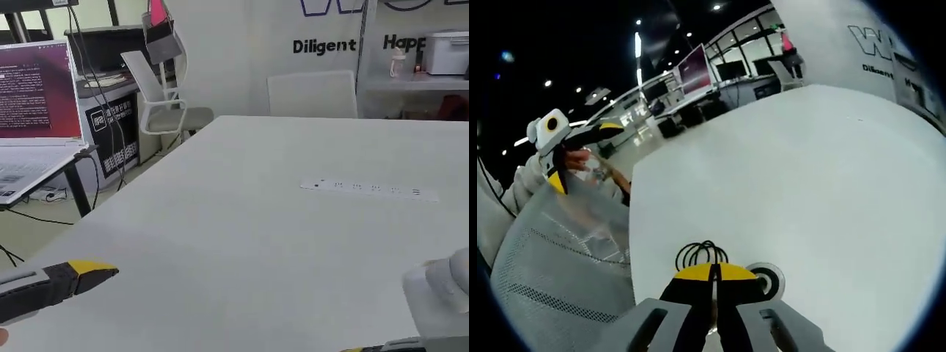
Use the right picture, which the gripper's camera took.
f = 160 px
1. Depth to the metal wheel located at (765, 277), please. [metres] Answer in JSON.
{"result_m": 0.103}
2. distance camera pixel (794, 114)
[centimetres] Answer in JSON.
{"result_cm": 37.6}
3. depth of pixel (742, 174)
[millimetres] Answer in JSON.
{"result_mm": 248}
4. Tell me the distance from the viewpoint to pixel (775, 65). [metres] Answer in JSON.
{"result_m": 1.328}
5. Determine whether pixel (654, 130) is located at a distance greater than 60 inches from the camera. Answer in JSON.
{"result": true}
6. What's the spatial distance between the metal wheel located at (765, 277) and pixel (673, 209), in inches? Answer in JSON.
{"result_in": 7.0}
